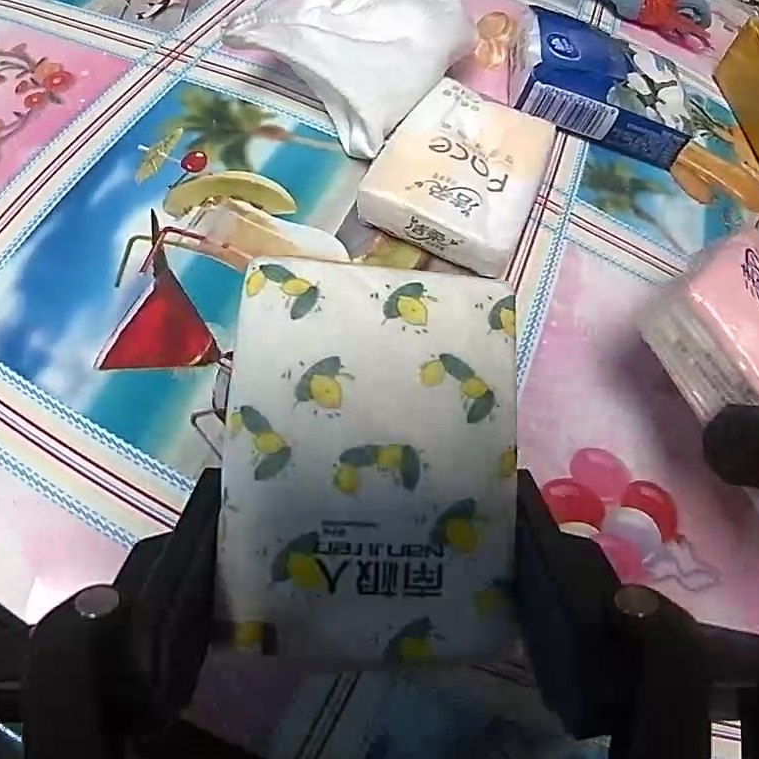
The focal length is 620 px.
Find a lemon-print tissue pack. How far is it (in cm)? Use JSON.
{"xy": [370, 452], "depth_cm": 10.0}
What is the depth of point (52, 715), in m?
0.05
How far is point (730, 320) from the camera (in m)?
0.12
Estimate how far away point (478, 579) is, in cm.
9.4
